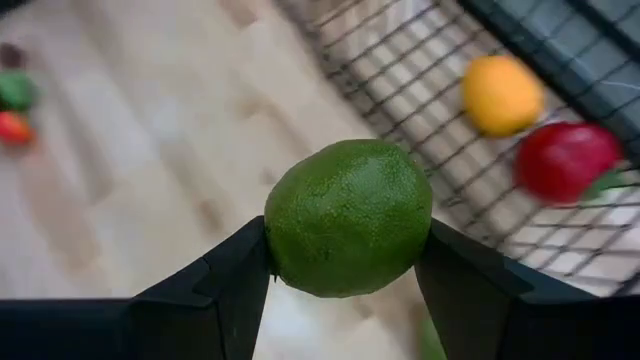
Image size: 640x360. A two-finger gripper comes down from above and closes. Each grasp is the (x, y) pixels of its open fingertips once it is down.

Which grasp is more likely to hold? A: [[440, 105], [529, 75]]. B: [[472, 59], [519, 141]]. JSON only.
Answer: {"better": "A", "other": "blocked"}

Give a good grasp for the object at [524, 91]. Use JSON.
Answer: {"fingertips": [[456, 131], [545, 98]]}

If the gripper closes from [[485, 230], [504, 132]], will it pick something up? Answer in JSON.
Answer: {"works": false, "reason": "misses"}

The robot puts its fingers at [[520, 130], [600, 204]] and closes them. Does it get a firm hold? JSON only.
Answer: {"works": true}

